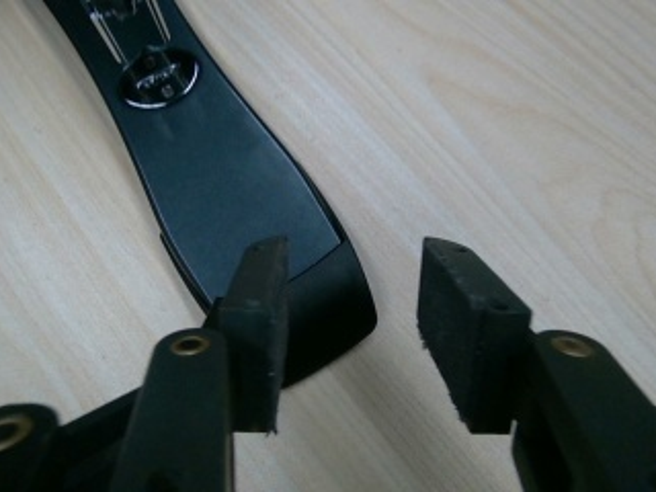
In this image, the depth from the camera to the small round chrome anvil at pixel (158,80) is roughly 5.8 inches.
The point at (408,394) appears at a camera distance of 5.3 inches.
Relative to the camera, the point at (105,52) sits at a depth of 6.0 inches.
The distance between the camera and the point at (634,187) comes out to 6.2 inches.
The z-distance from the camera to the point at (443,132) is 6.4 inches.
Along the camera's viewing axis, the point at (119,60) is 5.9 inches out.
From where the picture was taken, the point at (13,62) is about 6.6 inches away.
